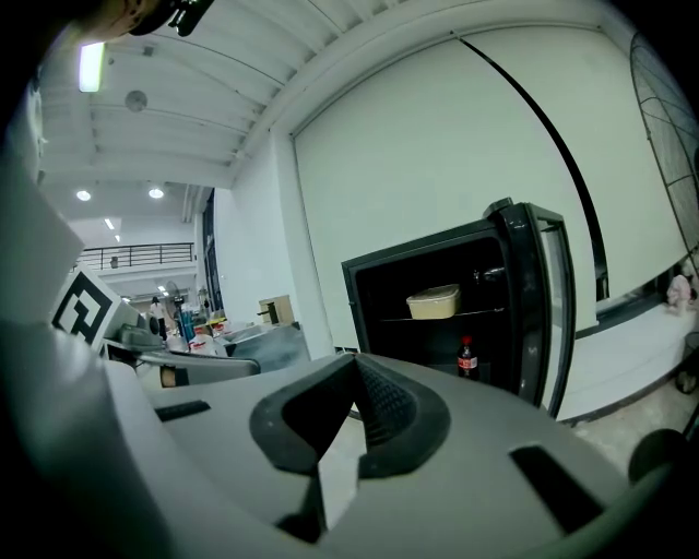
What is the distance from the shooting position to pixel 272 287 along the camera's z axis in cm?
134.7

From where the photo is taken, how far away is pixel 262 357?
872 millimetres

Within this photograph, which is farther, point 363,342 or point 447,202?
point 447,202

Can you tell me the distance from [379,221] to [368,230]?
0.094m

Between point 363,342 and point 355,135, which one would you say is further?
point 355,135

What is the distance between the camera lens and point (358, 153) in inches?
38.66

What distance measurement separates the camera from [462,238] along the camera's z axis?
0.262 m

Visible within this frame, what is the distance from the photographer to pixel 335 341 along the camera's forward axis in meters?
1.286

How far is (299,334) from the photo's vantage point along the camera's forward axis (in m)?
1.112

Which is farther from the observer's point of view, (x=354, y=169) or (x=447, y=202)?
(x=354, y=169)

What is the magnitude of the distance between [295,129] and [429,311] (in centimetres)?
203.0

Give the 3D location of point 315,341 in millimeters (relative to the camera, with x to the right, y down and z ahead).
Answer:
(-285, 494, 1199)

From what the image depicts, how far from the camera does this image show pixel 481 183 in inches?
24.16

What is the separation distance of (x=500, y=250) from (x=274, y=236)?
1.393m

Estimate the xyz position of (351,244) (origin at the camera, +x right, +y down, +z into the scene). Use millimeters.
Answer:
(-7, -223, 1099)

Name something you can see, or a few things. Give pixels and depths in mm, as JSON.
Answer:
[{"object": "cola bottle", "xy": [465, 356], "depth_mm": 397}]

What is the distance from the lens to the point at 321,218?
1.238 m

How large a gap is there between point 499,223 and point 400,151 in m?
0.893
